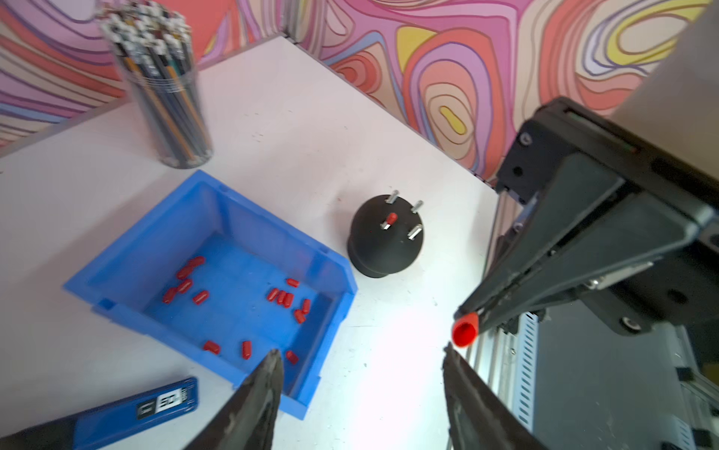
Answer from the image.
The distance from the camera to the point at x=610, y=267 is 8.9 cm.
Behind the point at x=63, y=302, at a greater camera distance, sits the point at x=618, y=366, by 22.1 cm.
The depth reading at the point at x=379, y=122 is 63.3 cm.
